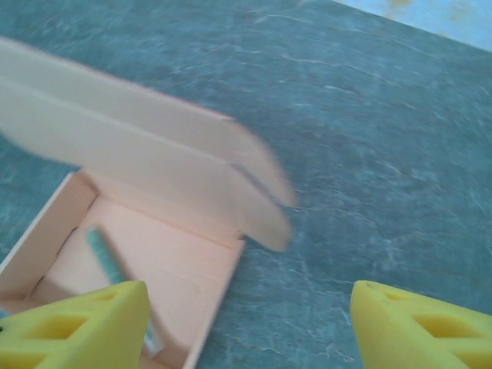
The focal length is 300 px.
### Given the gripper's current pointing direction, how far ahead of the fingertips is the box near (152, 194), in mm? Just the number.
137

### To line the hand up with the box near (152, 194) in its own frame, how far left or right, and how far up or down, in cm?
8 to the left; 4 down

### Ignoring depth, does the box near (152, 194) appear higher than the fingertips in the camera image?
yes

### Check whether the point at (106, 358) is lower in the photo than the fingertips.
yes

